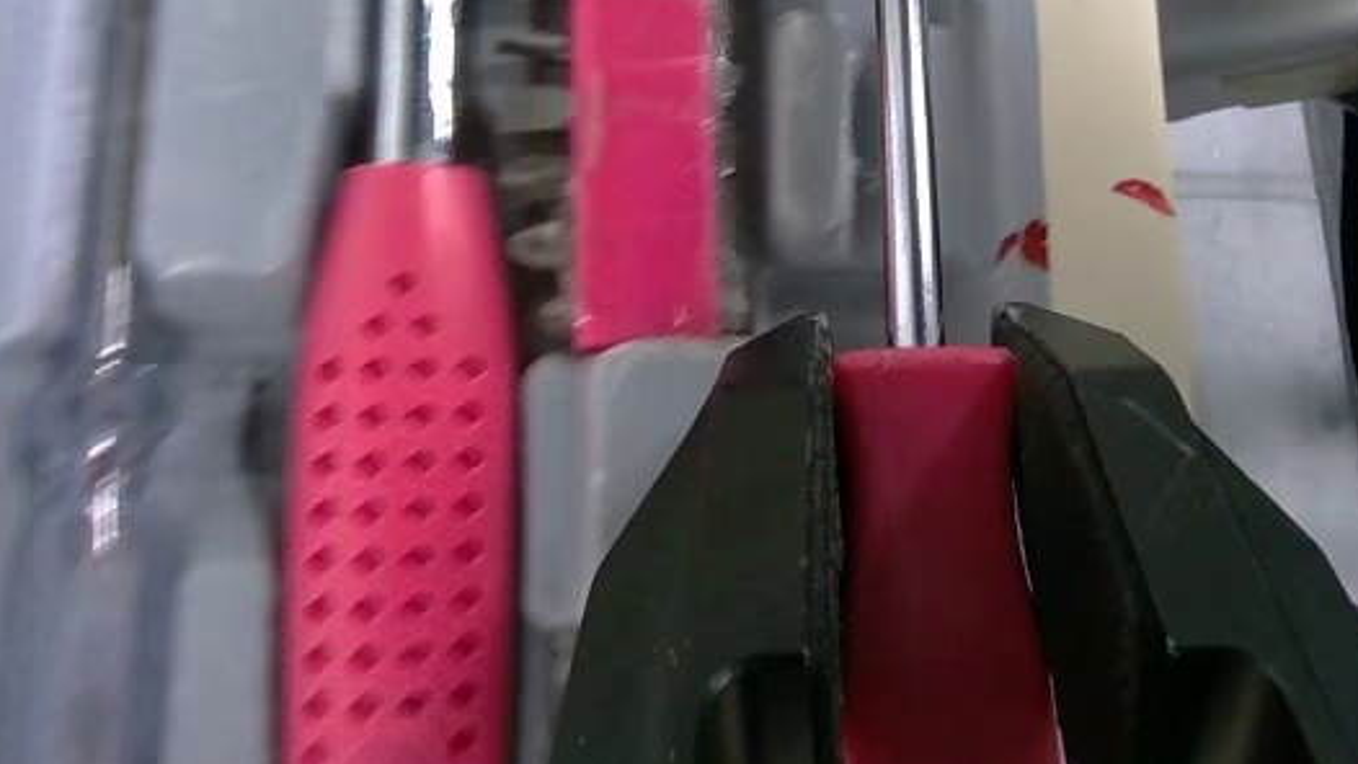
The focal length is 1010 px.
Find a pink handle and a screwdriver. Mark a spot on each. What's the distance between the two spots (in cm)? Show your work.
Pink handle: at (401, 434), depth ~ 10.4 cm
Screwdriver: at (948, 698), depth ~ 8.1 cm
Gap in the image plane ~ 5.7 cm
Depth gap = 10.4 - 8.1 = 2.3 cm
Distance = sqrt(gap in the image plane**2 + depth gap**2) = sqrt(5.7**2 + 2.3**2) = 6.1 cm
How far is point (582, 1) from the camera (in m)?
0.117
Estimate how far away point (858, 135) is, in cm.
12.9
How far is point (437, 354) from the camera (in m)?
0.107
